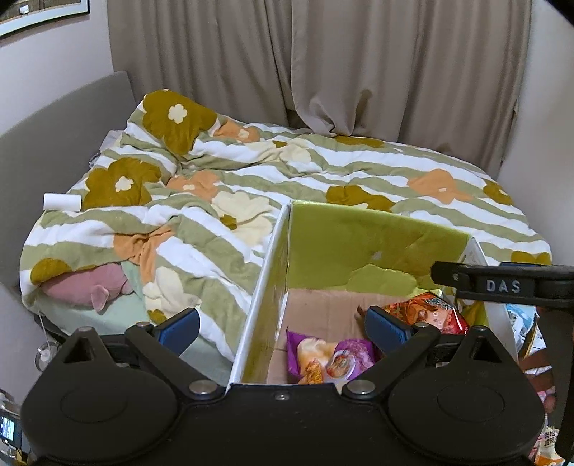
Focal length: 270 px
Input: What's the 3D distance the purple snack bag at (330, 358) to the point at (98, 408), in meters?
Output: 0.203 m
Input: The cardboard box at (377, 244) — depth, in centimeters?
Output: 31.2 cm
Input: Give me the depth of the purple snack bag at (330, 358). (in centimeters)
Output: 21.8 cm
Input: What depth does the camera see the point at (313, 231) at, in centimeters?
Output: 30.5 cm
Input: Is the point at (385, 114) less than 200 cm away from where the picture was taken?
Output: Yep
